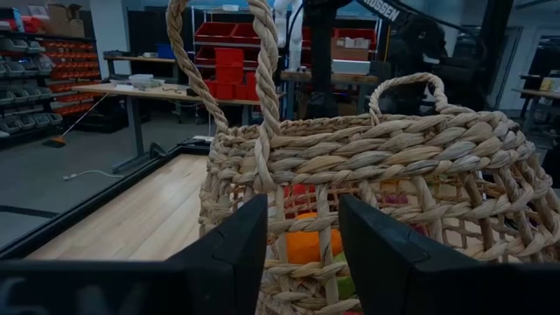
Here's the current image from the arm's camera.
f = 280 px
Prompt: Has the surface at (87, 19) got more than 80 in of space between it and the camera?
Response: yep

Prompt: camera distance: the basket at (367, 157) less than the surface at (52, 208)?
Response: yep

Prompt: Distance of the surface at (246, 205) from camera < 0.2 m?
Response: yep

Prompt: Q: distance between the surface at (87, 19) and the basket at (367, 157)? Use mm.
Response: 4718 mm

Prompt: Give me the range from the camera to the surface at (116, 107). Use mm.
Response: 3696 mm

